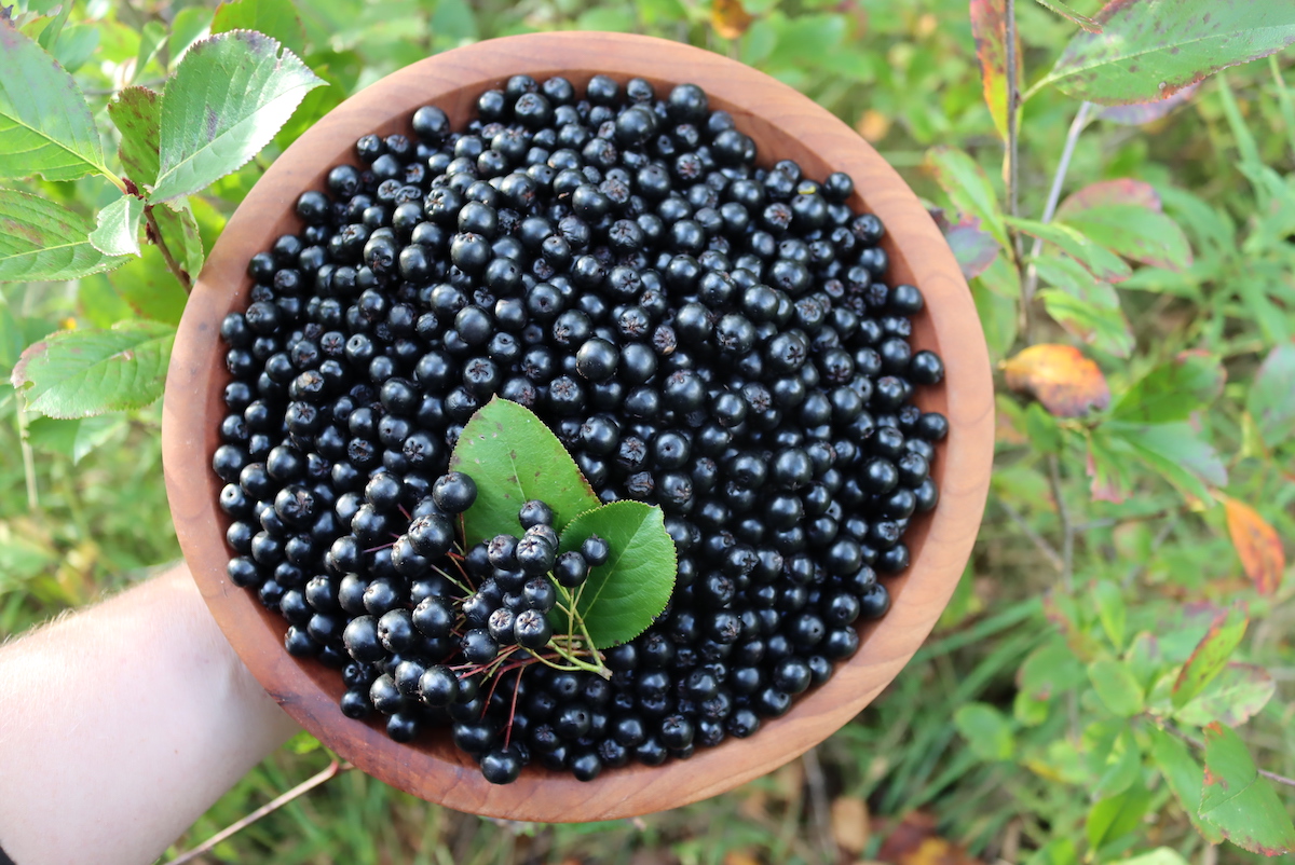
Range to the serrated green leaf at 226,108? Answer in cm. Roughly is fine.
30 cm
